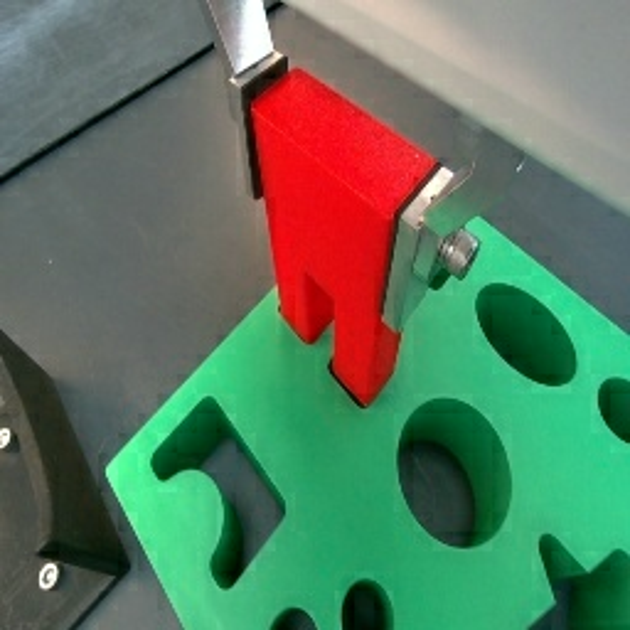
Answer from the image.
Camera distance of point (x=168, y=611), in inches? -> ~8.1 in
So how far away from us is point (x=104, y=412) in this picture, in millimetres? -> ~251 mm
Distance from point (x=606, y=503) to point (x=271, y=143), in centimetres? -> ~18.7 cm
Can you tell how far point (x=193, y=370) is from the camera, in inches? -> ~10.3 in
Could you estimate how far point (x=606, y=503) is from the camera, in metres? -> ~0.172 m
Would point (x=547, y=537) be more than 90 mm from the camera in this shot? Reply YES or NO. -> YES
